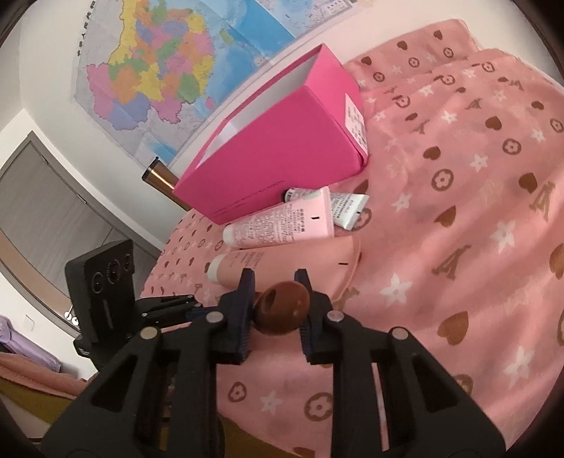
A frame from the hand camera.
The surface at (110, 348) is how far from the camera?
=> about 12.0cm
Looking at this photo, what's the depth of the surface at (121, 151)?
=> about 74.3cm
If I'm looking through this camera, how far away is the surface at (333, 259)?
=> about 15.2cm
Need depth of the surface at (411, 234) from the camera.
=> about 12.4cm
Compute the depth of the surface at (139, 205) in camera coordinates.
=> about 114.0cm
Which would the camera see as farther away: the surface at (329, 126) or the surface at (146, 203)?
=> the surface at (146, 203)
